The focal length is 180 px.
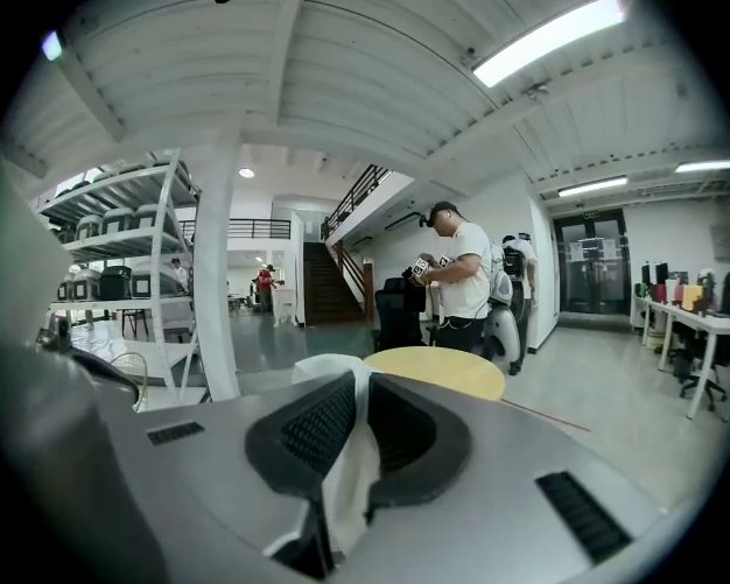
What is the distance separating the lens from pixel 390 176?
2.866 metres

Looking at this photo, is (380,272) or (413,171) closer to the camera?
(413,171)

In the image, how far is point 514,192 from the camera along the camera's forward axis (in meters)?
2.028

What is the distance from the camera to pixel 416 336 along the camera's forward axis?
1.848m

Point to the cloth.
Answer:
[344, 466]

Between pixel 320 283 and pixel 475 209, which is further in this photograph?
pixel 320 283

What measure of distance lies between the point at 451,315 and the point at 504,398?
111.7cm

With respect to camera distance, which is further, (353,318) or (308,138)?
(353,318)

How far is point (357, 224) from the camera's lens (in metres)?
4.379

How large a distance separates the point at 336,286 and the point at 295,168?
575.8cm

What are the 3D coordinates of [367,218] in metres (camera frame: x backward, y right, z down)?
(-3.991, 0.069, -1.740)

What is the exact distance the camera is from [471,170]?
2.205 m

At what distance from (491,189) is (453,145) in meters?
1.267

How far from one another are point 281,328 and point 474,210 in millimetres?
4259

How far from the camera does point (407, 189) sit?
2.626 meters

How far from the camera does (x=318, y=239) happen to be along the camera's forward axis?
7.666m

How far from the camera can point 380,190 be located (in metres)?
3.212

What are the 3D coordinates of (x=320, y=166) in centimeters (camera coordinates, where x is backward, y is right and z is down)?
(-636.2, -188.6, -528.5)
